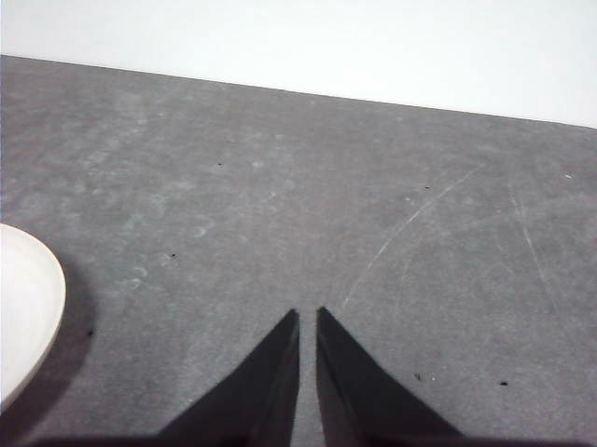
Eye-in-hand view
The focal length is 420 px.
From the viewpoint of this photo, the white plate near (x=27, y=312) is 9.8 inches away.
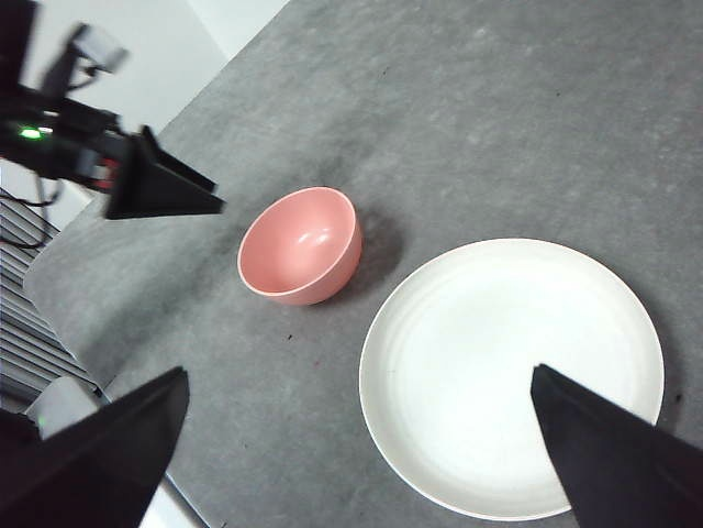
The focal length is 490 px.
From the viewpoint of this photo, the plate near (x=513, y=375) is 13.8 inches away.
